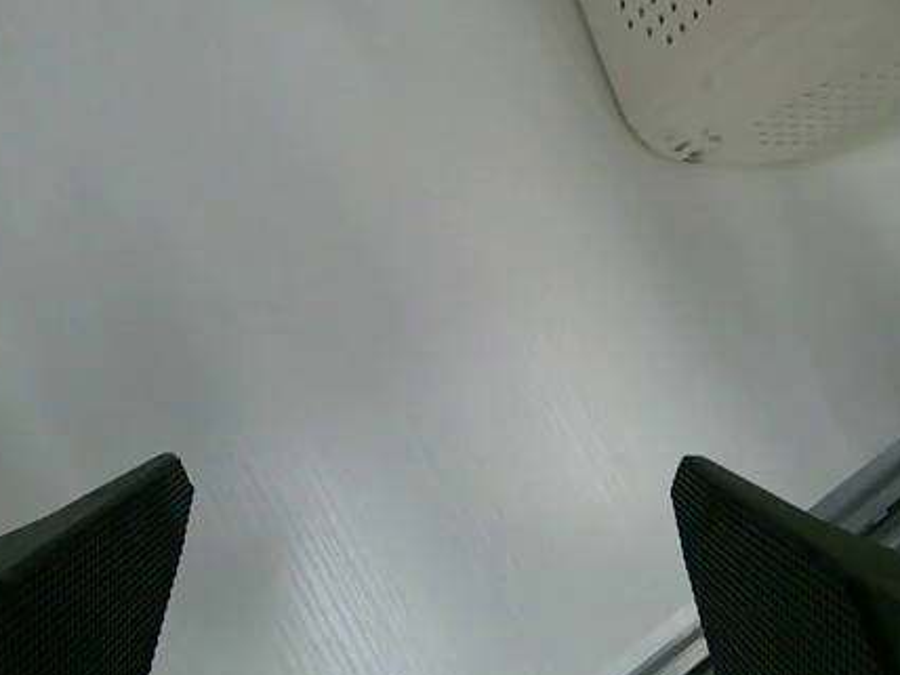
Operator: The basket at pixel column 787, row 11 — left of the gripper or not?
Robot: No.
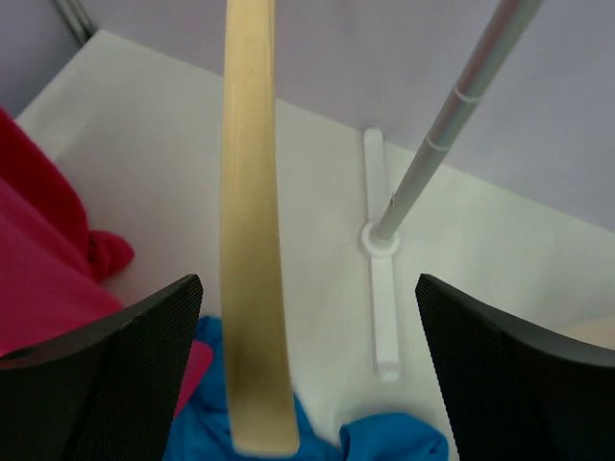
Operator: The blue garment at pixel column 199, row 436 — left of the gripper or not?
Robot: Yes.
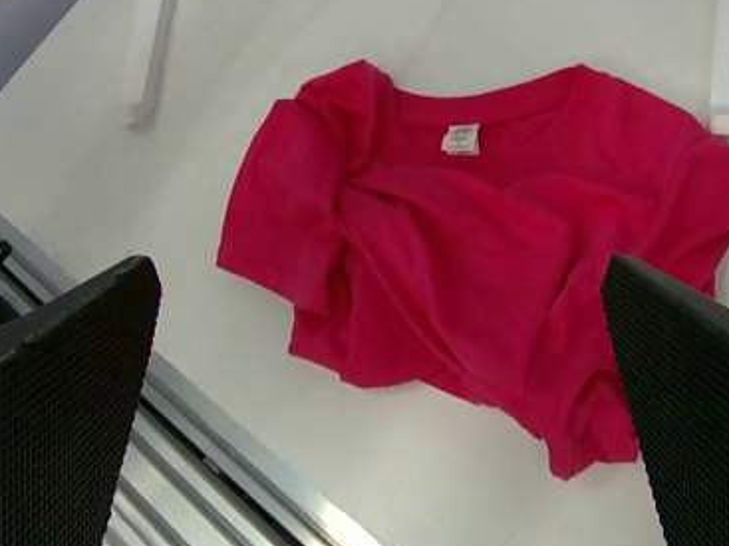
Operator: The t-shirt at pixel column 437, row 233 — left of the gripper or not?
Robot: No.
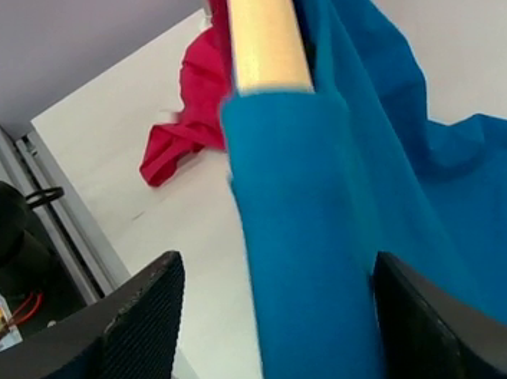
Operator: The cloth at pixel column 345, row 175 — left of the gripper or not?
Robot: No.
